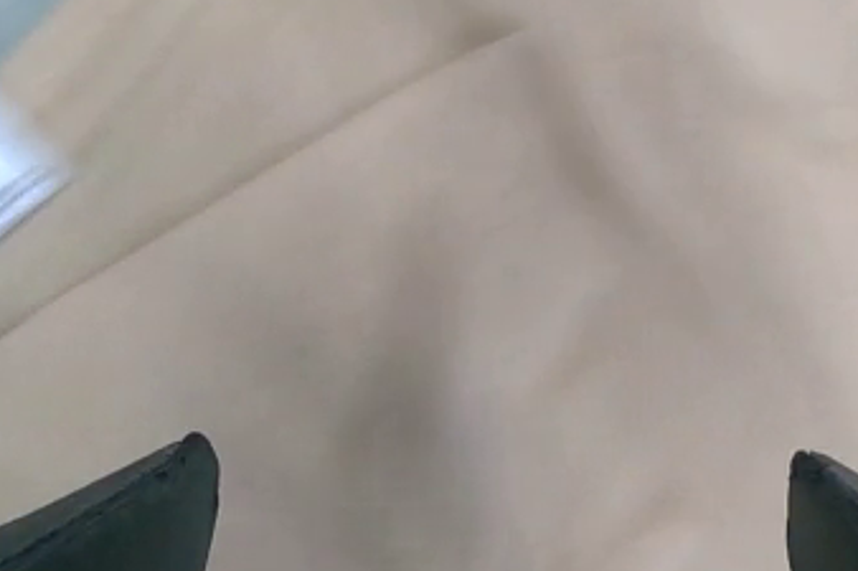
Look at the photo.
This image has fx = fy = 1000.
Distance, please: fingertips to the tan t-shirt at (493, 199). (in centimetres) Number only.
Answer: 13.5
